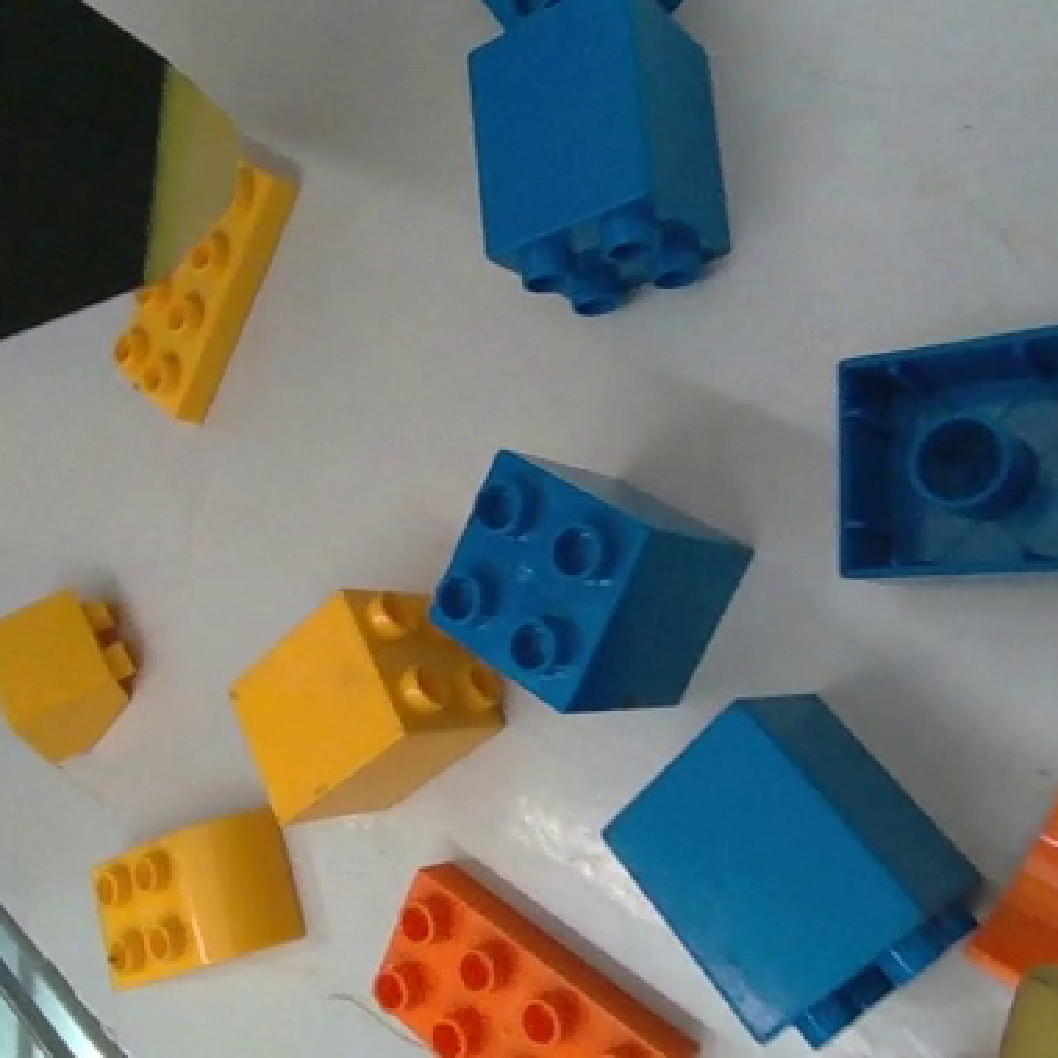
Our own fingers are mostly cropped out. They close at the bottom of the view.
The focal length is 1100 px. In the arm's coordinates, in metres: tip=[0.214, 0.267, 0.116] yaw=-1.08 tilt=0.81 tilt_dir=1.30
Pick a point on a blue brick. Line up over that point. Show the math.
Blue brick: at (792, 862)
Where the gripper would land: (781, 891)
Gap right in the image ≈ 0.002 m
Gap up in the image ≈ 0.004 m
Image right, in the arm's axes = (cos(yaw), sin(yaw)) = (cos(-1.08), sin(-1.08)) = (0.471, -0.882)
Image up, in the arm's axes = (-sin(yaw), cos(yaw)) = (0.882, 0.471)
Move = gap right · image right + gap up · image up = 0.002 · (0.471, -0.882) + 0.004 · (0.882, 0.471) = (0.004, 0.000) m
New position = tip + move = (0.214, 0.267) + (0.004, 0.000) = (0.218, 0.267) m
Distance to move = √(0.004² + 0.000²) = 0.004 m
Already lined up (within 0.02 m)? 0.004 < 0.02, so yes
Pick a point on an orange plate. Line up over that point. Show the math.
Orange plate: at (570, 1056)
Where the gripper would land: (781, 891)
Gap right in the image ≈ -0.049 m
Gap up in the image ≈ -0.039 m
Image right, in the arm's axes = (cos(yaw), sin(yaw)) = (cos(-1.08), sin(-1.08)) = (0.471, -0.882)
Image up, in the arm's axes = (-sin(yaw), cos(yaw)) = (0.882, 0.471)
Move = gap right · image right + gap up · image up = -0.049 · (0.471, -0.882) + (-0.039) · (0.882, 0.471) = (-0.057, 0.025) m
New position = tip + move = (0.214, 0.267) + (-0.057, 0.025) = (0.157, 0.292) m
Distance to move = √((-0.057)² + 0.025²) = 0.062 m
Already lined up (within 0.02 m)? 0.062 ≥ 0.02, so no
